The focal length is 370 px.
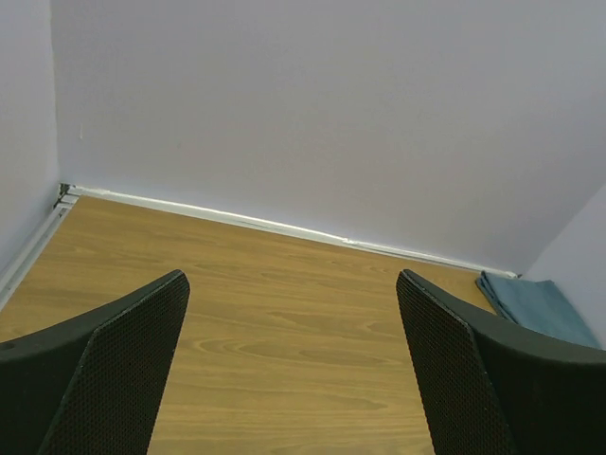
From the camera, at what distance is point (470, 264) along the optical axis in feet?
3.324

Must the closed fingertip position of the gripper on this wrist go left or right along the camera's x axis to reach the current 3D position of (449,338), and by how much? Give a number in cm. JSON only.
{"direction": "right", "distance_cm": 4.3}

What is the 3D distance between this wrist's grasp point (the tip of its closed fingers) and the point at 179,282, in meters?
0.043

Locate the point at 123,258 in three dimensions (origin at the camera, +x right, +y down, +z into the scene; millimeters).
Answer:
(-301, 42, 608)

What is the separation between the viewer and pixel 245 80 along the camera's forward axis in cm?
64.1

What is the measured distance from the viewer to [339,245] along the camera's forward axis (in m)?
0.859

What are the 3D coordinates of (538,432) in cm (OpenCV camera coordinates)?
(4.0, 3.4, 6.3)

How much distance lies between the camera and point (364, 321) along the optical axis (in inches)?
26.83

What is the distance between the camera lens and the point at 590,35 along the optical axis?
0.679 metres

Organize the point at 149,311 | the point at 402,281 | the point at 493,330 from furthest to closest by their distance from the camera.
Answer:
the point at 402,281
the point at 149,311
the point at 493,330

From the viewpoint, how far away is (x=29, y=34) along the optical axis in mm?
511

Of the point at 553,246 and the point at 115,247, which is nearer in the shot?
the point at 115,247

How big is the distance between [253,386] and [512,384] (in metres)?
0.487

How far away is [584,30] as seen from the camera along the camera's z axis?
0.672m

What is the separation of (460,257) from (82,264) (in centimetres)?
88.0

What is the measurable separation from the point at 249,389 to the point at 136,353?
0.433m

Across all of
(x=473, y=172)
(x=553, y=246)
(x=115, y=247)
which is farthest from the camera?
(x=553, y=246)

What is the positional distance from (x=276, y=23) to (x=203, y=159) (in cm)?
28.1

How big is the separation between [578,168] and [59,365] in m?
1.073

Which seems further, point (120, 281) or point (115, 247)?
point (115, 247)

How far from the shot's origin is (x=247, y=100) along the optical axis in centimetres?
66.4

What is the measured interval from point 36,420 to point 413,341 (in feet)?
0.349

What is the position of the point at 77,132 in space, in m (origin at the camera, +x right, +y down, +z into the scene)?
(-0.408, -0.179, 0.654)

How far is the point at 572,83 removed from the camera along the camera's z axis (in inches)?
28.89

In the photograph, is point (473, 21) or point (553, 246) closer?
point (473, 21)

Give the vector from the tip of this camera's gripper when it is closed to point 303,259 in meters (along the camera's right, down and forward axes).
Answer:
(0.001, 0.038, 0.622)

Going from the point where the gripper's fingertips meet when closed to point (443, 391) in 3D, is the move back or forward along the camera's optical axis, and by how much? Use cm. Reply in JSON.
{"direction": "back", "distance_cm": 5.0}
